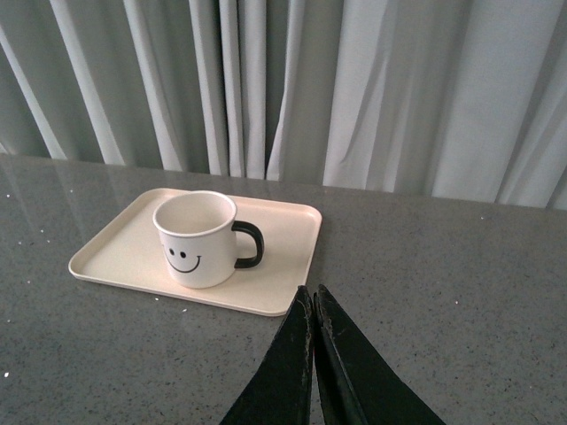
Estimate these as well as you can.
Who's farther from the camera here, the spot at [117, 23] or the spot at [329, 314]?
=> spot at [117, 23]
How much distance separates the camera from the spot at [4, 345], in mm? Just the number.
=> 360
Find the depth of the spot at [81, 113]. In mm, please. Just the number.
=> 714
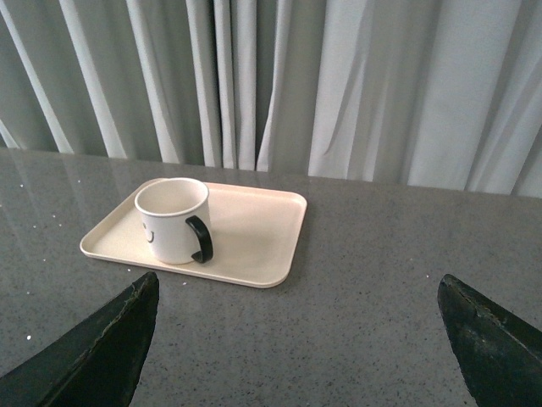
Who's farther from the camera here, the spot at [71, 141] or the spot at [140, 253]?
=> spot at [71, 141]
How much distance separates the camera from the spot at [403, 331], in mm? Just the number.
=> 364
Find the depth of the spot at [122, 253]. In mm, please. Just the number.
=> 481
